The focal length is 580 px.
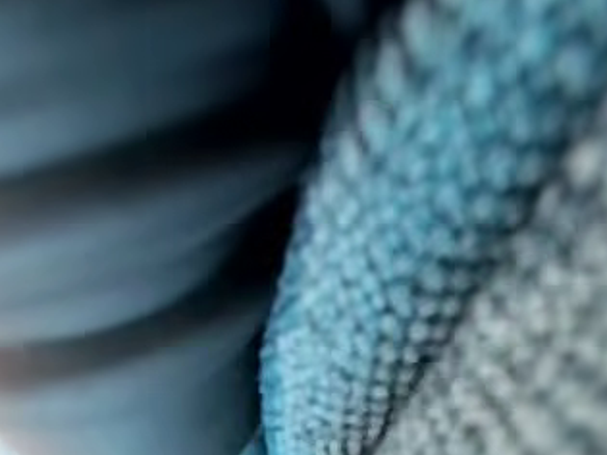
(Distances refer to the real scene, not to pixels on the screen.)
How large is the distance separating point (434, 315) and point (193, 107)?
0.105 feet

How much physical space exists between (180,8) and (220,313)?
3.0cm

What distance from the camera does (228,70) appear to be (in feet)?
0.199

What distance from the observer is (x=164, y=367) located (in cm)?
6.7

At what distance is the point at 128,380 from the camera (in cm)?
6.7

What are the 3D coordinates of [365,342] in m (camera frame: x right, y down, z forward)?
(0.007, 0.013, 0.066)

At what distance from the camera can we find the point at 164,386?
0.226ft

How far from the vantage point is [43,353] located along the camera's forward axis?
2.59 inches

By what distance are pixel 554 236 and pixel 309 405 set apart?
0.121 ft

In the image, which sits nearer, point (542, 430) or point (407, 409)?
point (542, 430)

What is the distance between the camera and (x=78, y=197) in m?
0.057

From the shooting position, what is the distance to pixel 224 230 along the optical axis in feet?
0.211

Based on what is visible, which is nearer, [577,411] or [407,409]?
[577,411]

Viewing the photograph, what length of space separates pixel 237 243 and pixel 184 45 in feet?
0.065

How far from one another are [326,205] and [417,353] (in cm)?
2.0

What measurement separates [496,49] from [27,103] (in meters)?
0.040

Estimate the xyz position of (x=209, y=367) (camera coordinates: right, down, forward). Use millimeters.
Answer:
(-11, 16, 69)

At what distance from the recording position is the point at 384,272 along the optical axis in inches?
2.39

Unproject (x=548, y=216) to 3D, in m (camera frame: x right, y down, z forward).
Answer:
(0.024, -0.001, 0.055)

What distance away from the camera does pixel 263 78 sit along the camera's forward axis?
0.062 metres
